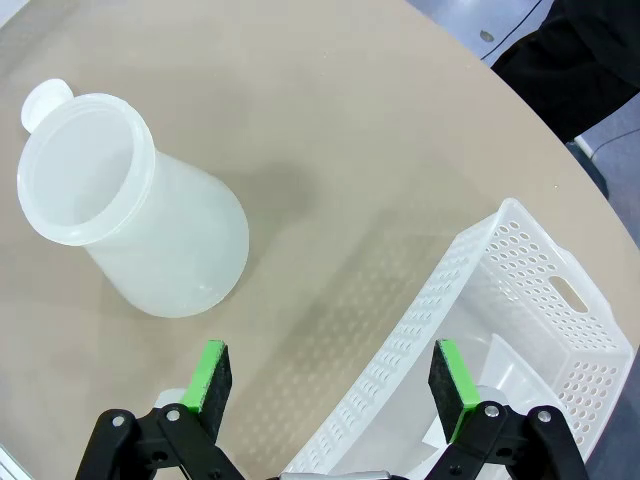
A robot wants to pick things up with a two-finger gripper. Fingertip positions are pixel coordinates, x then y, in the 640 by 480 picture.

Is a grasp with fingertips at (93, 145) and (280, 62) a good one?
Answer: No

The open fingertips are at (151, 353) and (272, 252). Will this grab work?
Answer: No

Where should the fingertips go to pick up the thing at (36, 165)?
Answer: [[48, 281], [223, 169]]

